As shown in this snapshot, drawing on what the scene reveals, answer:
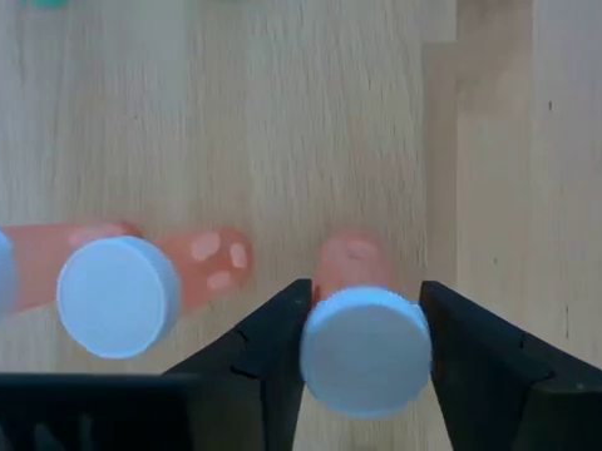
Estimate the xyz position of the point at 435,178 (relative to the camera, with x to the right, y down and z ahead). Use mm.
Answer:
(92, -32, 272)

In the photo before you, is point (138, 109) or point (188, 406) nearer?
point (188, 406)

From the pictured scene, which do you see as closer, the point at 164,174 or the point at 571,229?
the point at 164,174

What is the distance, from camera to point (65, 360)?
0.166m

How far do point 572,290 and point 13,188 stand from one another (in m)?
0.313

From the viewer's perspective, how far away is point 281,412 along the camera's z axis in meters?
0.071

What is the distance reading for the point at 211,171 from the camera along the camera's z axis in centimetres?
15.1

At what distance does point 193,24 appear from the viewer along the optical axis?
0.500 feet

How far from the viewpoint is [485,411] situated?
0.067 metres

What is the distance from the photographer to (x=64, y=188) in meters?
0.163

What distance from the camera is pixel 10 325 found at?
17.0 centimetres

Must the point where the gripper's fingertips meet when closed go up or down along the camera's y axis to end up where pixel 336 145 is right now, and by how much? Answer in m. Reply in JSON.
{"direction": "up", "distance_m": 0.048}

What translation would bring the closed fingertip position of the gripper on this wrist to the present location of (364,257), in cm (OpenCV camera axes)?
(0.3, -1.0, 2.5)

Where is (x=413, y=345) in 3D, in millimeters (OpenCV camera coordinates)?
(21, 23, 76)

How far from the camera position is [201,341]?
0.153 m

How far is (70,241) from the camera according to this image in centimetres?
12.5

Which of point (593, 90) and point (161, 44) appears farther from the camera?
point (593, 90)

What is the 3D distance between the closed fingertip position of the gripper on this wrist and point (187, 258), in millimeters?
53

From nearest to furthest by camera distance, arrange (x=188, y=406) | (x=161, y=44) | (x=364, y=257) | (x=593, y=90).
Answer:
(x=188, y=406)
(x=364, y=257)
(x=161, y=44)
(x=593, y=90)

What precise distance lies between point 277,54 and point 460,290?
0.202m

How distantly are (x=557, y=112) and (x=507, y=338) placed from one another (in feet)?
0.813

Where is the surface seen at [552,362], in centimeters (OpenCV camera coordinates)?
(4.0, 2.2, 6.0)

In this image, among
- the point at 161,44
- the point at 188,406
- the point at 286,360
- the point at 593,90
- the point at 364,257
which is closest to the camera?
the point at 188,406

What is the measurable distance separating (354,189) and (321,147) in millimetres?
19

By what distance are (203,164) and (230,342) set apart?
0.311 feet

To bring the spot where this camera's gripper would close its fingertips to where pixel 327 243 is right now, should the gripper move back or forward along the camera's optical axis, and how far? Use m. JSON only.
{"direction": "forward", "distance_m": 0.027}

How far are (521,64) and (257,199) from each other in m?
0.219
